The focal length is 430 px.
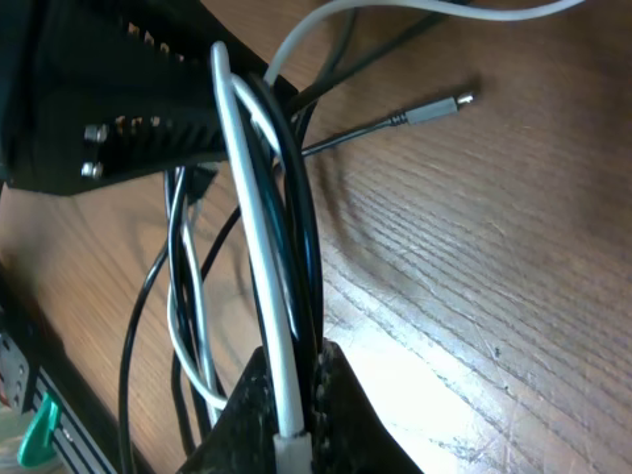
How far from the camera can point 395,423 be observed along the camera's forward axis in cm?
20.2

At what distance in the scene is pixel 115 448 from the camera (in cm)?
32.9

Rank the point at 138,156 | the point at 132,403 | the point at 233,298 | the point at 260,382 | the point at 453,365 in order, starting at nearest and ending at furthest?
the point at 260,382 → the point at 138,156 → the point at 453,365 → the point at 233,298 → the point at 132,403

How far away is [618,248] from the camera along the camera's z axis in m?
0.152

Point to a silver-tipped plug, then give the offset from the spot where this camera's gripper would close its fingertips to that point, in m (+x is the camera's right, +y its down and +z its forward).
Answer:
(439, 108), offset (0.057, -0.087, 0.083)

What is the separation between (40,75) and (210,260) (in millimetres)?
180

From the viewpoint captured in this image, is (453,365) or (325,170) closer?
(453,365)

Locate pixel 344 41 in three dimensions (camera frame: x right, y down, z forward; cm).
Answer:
(1.3, -9.0, 19.7)

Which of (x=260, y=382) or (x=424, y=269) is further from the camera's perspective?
(x=424, y=269)

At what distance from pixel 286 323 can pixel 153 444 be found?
297 millimetres

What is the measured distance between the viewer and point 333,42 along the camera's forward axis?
0.201m

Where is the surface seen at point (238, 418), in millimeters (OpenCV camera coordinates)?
(-12, 28, 65)

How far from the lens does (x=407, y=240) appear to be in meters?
0.191

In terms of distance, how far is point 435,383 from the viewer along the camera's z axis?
0.190 m

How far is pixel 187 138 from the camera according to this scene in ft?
0.436

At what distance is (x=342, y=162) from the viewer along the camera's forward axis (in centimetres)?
20.5

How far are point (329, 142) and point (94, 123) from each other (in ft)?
0.405

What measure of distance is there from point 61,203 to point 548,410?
0.372m

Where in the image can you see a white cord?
(254, 224)
